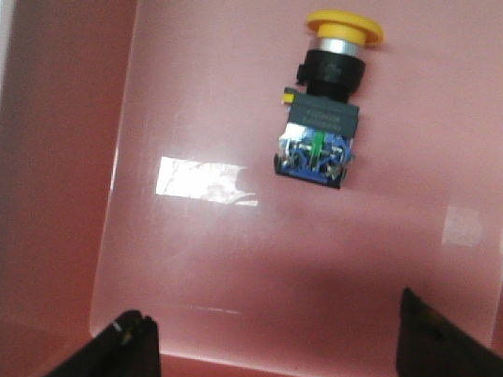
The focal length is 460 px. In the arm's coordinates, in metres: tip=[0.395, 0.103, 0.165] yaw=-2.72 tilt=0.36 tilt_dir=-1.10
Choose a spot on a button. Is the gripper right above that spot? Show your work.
Button: pixel (326, 103)
Going straight down, the gripper lands at: (280, 272)
Offset right in the picture ≈ 0.024 m
Offset up in the picture ≈ 0.082 m
Picture right, in the arm's axes = (cos(yaw), sin(yaw)) = (cos(-2.72), sin(-2.72)) = (-0.912, -0.409)
Picture up, in the arm's axes = (-sin(yaw), cos(yaw)) = (0.409, -0.912)
Move = offset right × picture right + offset up × picture up = 0.024 × (-0.912, -0.409) + 0.082 × (0.409, -0.912) = (0.012, -0.085) m
Target = tip + move = (0.395, 0.103) + (0.012, -0.085) = (0.407, 0.018) m
Length of the move = √(0.012² + (-0.085)²) = 0.086 m
Lined up (within 0.02 m)? 0.086 ≥ 0.02, so no
